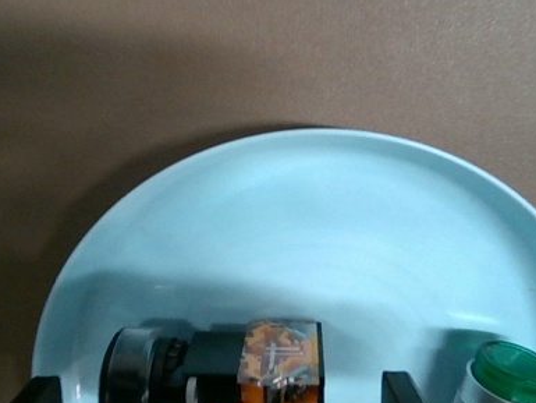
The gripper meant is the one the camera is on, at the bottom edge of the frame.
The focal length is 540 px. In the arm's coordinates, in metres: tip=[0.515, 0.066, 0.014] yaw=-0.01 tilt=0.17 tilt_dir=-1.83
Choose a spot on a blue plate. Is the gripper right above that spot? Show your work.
Blue plate: at (380, 237)
Where the gripper would land: (225, 385)
Error right in the picture ≈ 0.050 m
Error up in the picture ≈ 0.039 m
Picture right, in the arm's axes = (cos(yaw), sin(yaw)) = (cos(-0.01), sin(-0.01)) = (1.000, -0.010)
Picture up, in the arm's axes = (-sin(yaw), cos(yaw)) = (0.010, 1.000)
Move = error right · picture right + error up · picture up = 0.050 · (1.000, -0.010) + 0.039 · (0.010, 1.000) = (0.050, 0.038) m
Goal = tip + move = (0.515, 0.066) + (0.050, 0.038) = (0.565, 0.104) m
Length of the move = √(0.050² + 0.038²) = 0.063 m
Lined up (within 0.02 m)? 0.063 ≥ 0.02, so no
